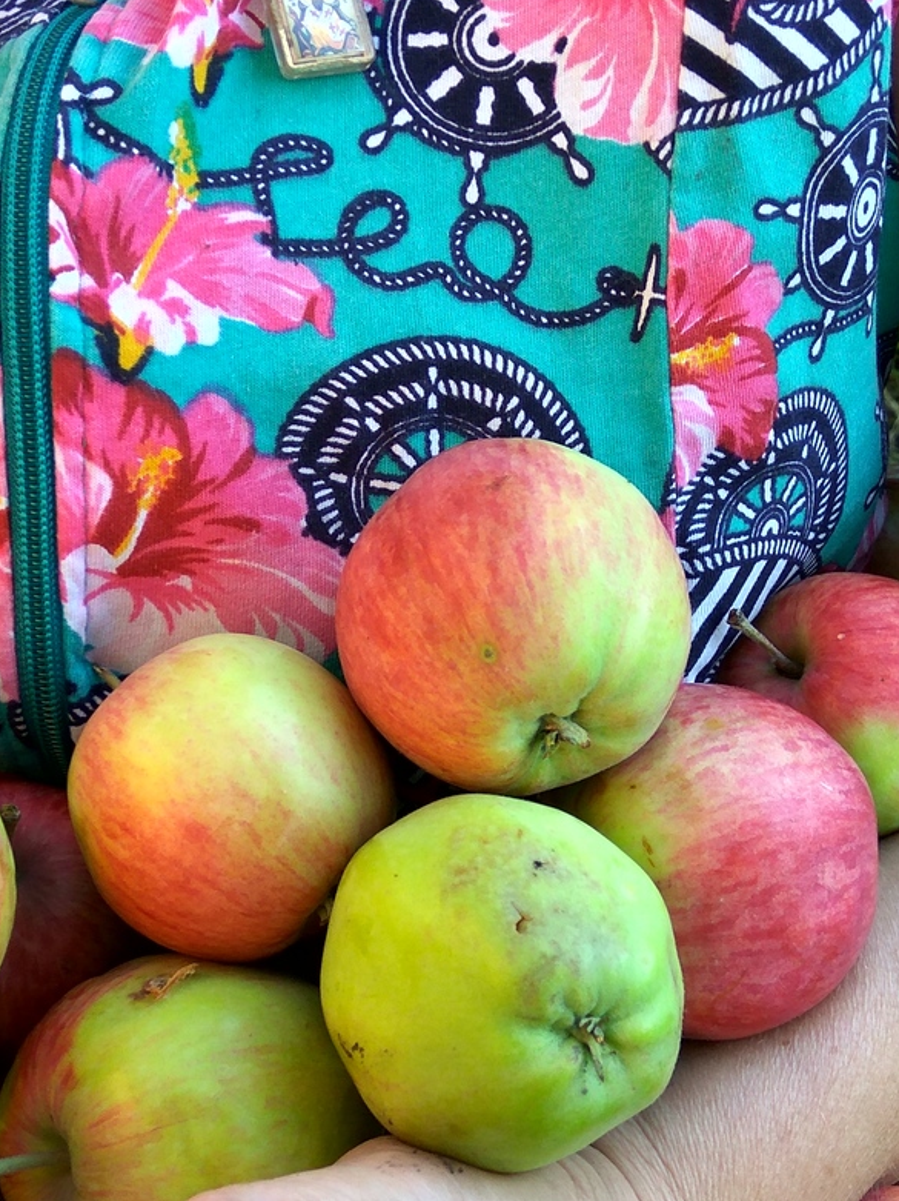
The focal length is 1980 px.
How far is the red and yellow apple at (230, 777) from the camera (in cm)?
39.6
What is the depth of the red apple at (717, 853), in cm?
41.5
